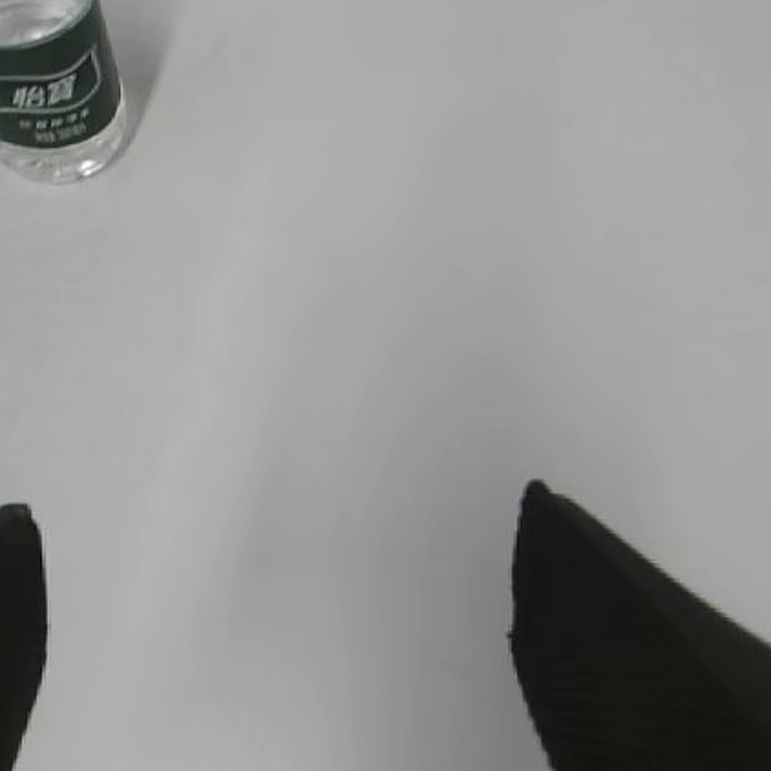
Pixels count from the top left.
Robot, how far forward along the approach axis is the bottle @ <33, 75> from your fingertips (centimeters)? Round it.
23 cm
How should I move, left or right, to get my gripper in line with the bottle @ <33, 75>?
left
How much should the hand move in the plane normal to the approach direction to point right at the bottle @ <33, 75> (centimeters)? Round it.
left: 8 cm, then up: 3 cm
